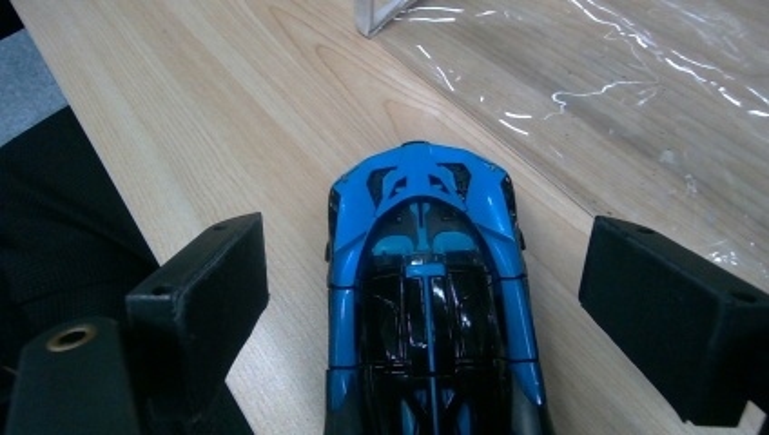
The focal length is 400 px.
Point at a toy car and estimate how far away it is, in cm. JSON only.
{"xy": [434, 372], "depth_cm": 10.8}
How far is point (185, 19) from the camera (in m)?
0.245
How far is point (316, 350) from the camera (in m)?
0.145
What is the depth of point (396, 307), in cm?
11.8
